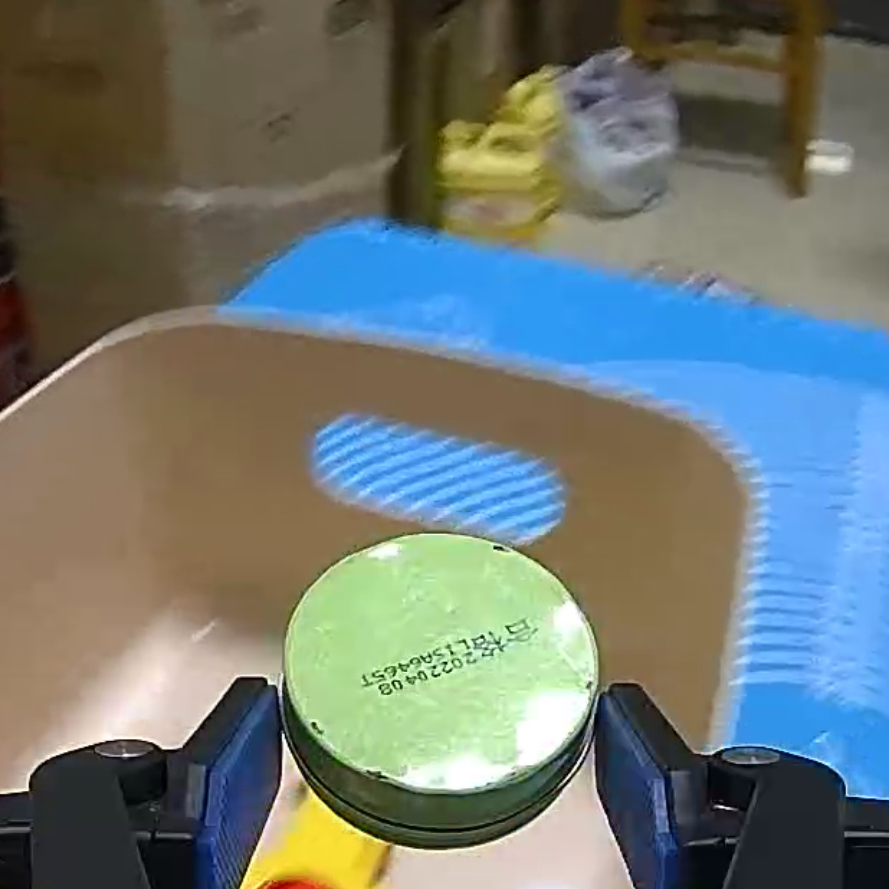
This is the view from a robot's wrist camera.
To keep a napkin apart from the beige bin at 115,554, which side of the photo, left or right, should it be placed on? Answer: Right.
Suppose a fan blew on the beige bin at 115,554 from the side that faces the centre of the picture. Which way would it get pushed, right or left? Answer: Left.
